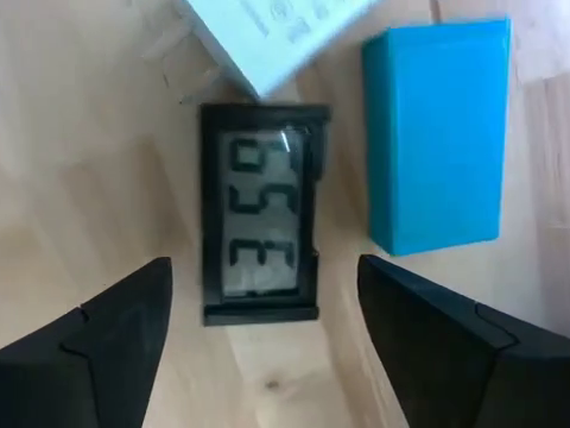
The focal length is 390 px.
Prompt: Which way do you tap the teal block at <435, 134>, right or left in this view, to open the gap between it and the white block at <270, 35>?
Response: right

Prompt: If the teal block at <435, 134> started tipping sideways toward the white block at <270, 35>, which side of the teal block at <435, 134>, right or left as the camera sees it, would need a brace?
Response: left

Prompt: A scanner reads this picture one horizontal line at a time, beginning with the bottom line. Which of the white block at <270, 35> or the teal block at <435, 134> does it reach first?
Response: the teal block

